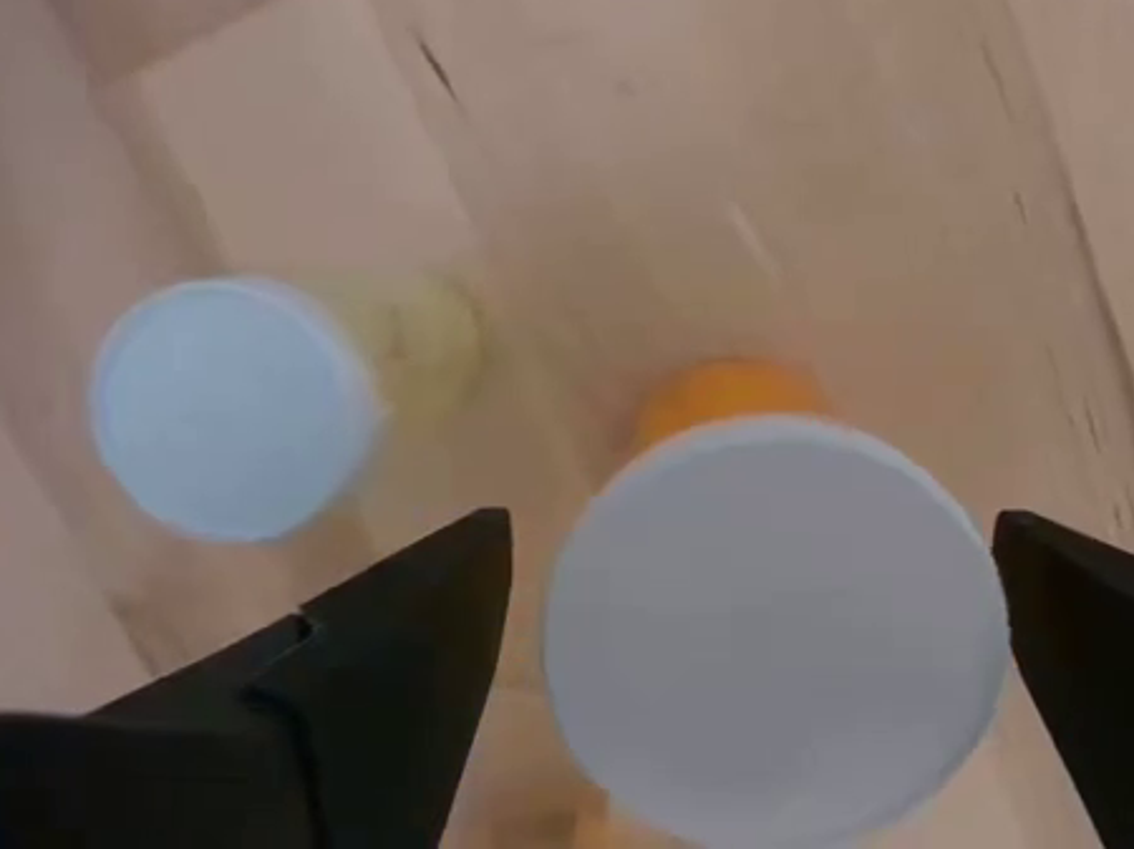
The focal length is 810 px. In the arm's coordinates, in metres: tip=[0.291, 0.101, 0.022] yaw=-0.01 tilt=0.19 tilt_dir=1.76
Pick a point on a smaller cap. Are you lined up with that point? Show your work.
Smaller cap: pixel (230, 409)
Going straight down, the gripper lands at: (765, 537)
Error right in the image ≈ -0.055 m
Error up in the image ≈ 0.022 m
Image right, in the arm's axes = (cos(yaw), sin(yaw)) = (cos(-0.01), sin(-0.01)) = (1.000, -0.010)
Image up, in the arm's axes = (-sin(yaw), cos(yaw)) = (0.010, 1.000)
Move = error right × image right + error up × image up = -0.055 × (1.000, -0.010) + 0.022 × (0.010, 1.000) = (-0.055, 0.023) m
Goal = tip + move = (0.291, 0.101) + (-0.055, 0.023) = (0.236, 0.124) m
Length of the move = √((-0.055)² + 0.023²) = 0.060 m
Lined up (within 0.02 m)? 0.060 ≥ 0.02, so no
